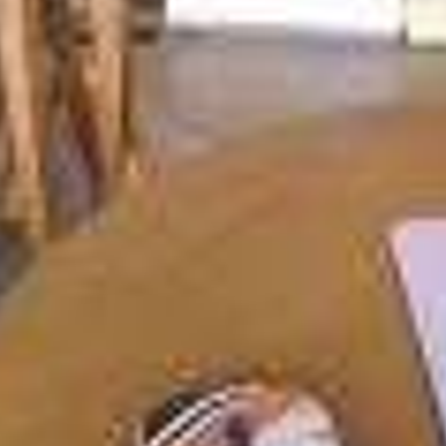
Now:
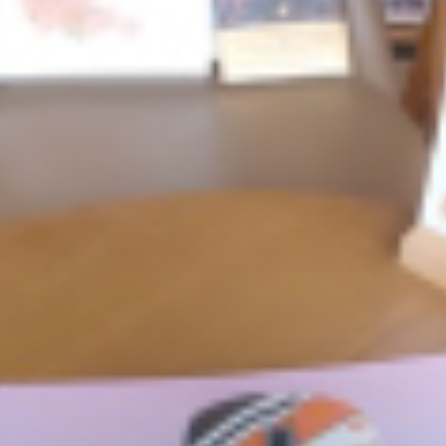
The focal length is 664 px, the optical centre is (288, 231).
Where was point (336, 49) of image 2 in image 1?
out of view
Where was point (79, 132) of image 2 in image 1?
[294, 72]
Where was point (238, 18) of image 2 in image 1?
out of view
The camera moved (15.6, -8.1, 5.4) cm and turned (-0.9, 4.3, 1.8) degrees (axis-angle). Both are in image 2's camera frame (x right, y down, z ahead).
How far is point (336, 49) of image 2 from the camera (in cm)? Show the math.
Same point in image 1: out of view, so can't triangulate
Depth by eye ≈ 74.0 cm
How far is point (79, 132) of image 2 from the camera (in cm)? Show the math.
Same point in image 1: (294, 72)
Lens distortion: too large to triangulate
Depth by eye ≈ 63.0 cm
